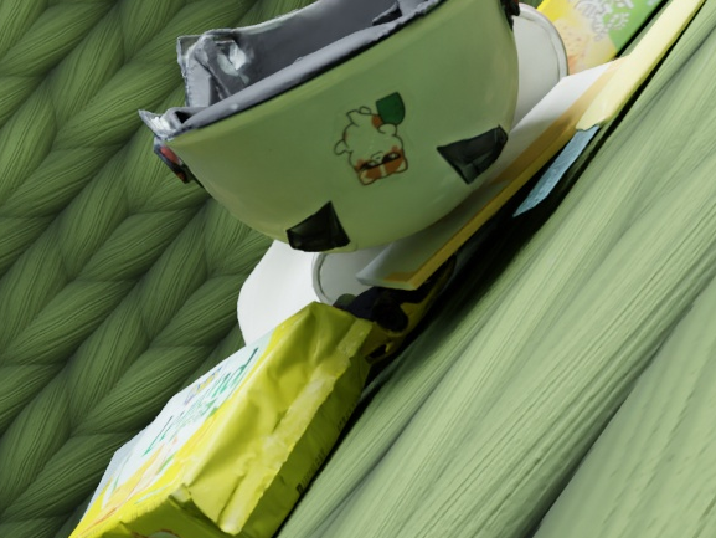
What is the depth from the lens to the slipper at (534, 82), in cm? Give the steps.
Edge pixels: (553, 26), (327, 301)
Actual span across the view: about 26.5 cm
Span in the image = sqrt((553 - 327)^2 + (301 - 26)^2) = 356 px
Focal length: about 1140 px
Distance from the camera = focal length * actual span / span in the image = 1140 * 26.5 / 356 = 84.9 cm
